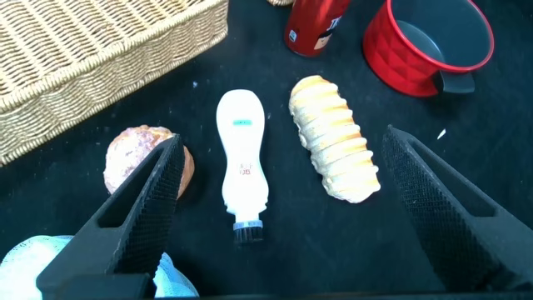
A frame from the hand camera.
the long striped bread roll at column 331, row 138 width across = 5.7cm
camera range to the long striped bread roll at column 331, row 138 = 27.4cm
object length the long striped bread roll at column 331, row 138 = 14.4cm
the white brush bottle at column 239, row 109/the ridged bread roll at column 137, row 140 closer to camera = the ridged bread roll
